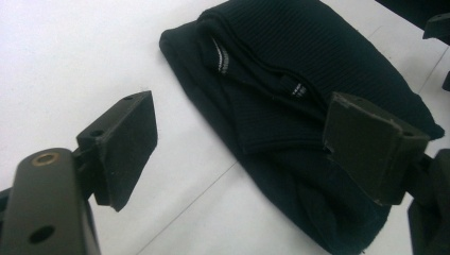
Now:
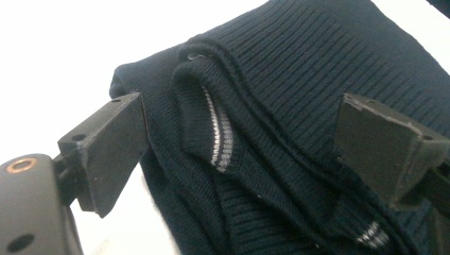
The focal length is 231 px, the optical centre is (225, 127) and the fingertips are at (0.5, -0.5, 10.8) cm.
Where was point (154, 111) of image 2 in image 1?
[186, 49]
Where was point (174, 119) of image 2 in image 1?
[197, 51]
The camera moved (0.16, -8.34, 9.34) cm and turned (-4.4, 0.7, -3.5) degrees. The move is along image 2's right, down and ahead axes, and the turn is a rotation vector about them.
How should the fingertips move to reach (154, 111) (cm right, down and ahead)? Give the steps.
Same point in image 1: (186, 49)
Lens distortion: small
Corrected for the turn = (186, 49) rotated by (4.4, -0.7, 3.5) degrees = (187, 26)
Shift in y = 26 − 111 = -85 px
Pixels from centre = 26 − 127 = -101 px
Depth = (focal length × move down − pixels from centre × move ahead) / shift = (231 × (-8.34) − (-101) × 9.34) / (-85) = (-1926.54 − (-943.34)) / (-85) = -983.2 / (-85) = 11.6 cm
Right of the camera = (x − centre x) × depth / focal length = (154 − 225) × 11.6 / 231 = -3.6 cm
Down from the camera = (y − centre y) × depth / focal length = (111 − 127) × 11.6 / 231 = -0.8 cm
From the fingertips = (right, down, depth) − fingertips = (-3.6, -0.8, 11.6) − (0.5, -0.5, 10.8) = (-4.1, -0.3, 0.8) cm
Between the fingers? maybe
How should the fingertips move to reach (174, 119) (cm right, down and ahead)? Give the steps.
Same point in image 1: (197, 51)
Lens distortion: small
Corrected for the turn = (197, 51) rotated by (4.4, -0.7, 3.5) degrees = (199, 29)
Shift in y = 29 − 119 = -90 px
Pixels from centre = 29 − 127 = -98 px
Depth = (focal length × move down − pixels from centre × move ahead) / shift = (231 × (-8.34) − (-98) × 9.34) / (-90) = (-1926.54 − (-915.32)) / (-90) = -1011.22 / (-90) = 11.2 cm
Right of the camera = (x − centre x) × depth / focal length = (174 − 225) × 11.2 / 231 = -2.5 cm
Down from the camera = (y − centre y) × depth / focal length = (119 − 127) × 11.2 / 231 = -0.4 cm
From the fingertips = (right, down, depth) − fingertips = (-2.5, -0.4, 11.2) − (0.5, -0.5, 10.8) = (-3.0, 0.1, 0.4) cm
Between the fingers? maybe
